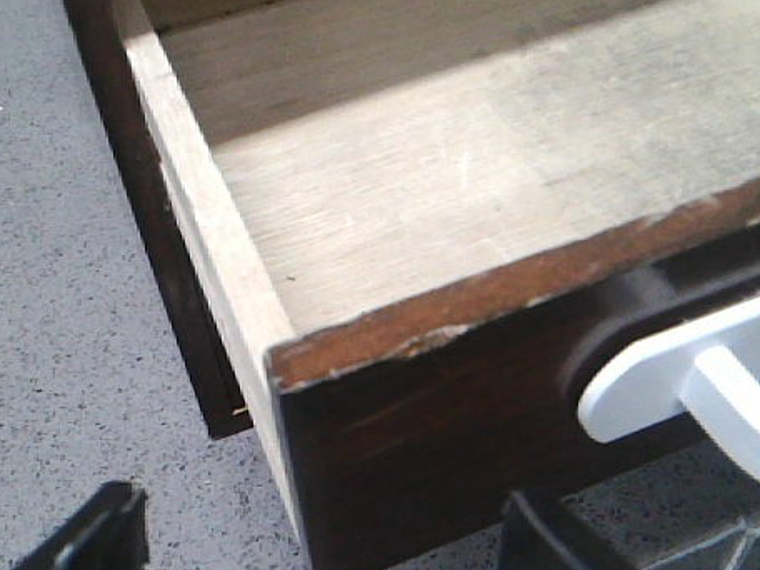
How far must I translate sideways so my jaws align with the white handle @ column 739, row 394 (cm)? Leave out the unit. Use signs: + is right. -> 7.3
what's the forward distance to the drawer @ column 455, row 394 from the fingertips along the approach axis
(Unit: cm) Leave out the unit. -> 2.4
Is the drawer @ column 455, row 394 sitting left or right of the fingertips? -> right
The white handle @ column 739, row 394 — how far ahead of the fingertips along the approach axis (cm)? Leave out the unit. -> 3.1
